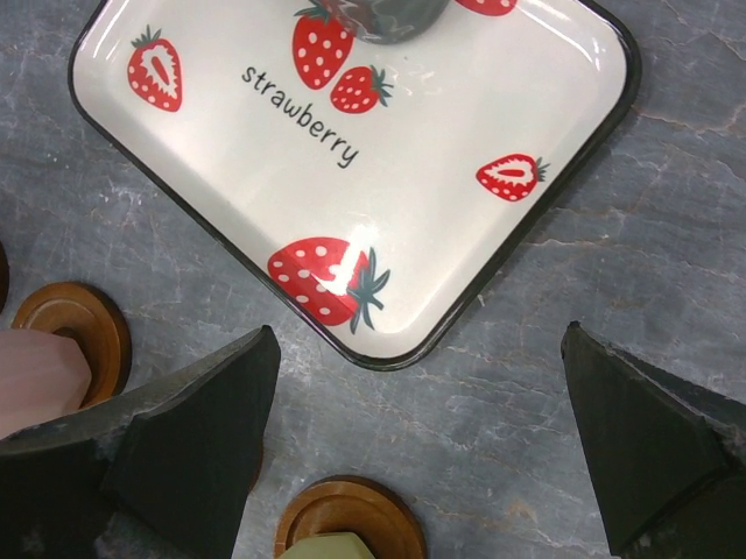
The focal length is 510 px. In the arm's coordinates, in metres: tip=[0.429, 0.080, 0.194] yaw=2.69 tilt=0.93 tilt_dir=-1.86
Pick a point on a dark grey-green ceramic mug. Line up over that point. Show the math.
Dark grey-green ceramic mug: pixel (388, 29)
Spot straight below the gripper: (480, 312)
Offset right in the image ~ -0.055 m
Offset up in the image ~ 0.180 m
Image right, in the arm's axes = (cos(yaw), sin(yaw)) = (cos(2.69), sin(2.69)) = (-0.900, 0.436)
Image up, in the arm's axes = (-sin(yaw), cos(yaw)) = (-0.436, -0.900)
Move = offset right * image right + offset up * image up = -0.055 * (-0.900, 0.436) + 0.180 * (-0.436, -0.900) = (-0.029, -0.186) m
Goal = tip + move = (0.429, 0.080) + (-0.029, -0.186) = (0.400, -0.106) m
Distance to move = sqrt((-0.029)**2 + (-0.186)**2) = 0.188 m
Lined up before the move (within 0.02 m)? 0.188 >= 0.02, so no
